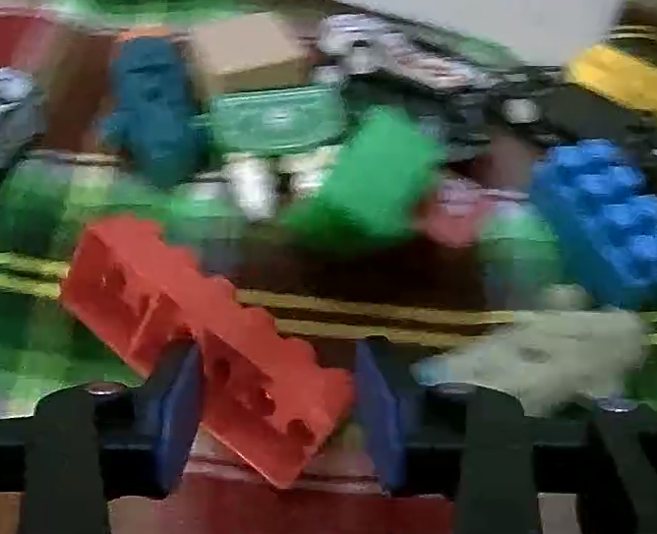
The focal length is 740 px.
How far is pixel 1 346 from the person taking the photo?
6.88 inches

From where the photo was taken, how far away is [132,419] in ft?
0.34

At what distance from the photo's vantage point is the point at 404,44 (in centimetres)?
23.1

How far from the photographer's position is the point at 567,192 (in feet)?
0.67

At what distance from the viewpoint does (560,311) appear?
189mm

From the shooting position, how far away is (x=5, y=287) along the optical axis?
18.5 centimetres

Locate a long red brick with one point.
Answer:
(205,331)

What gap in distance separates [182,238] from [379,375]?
0.10m

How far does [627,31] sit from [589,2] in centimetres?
6.7

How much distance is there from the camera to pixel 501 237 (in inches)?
8.32

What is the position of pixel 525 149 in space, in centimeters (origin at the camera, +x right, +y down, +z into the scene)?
(6.6, -3.8, 23.6)

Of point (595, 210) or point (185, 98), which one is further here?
point (185, 98)

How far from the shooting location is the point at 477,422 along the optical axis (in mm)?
97

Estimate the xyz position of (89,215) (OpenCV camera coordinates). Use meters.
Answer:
(-0.069, -0.014, 0.203)

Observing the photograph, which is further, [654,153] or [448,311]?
[654,153]

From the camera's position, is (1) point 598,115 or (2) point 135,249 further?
(1) point 598,115

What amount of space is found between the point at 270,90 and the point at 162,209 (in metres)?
0.05

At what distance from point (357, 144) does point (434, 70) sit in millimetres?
65
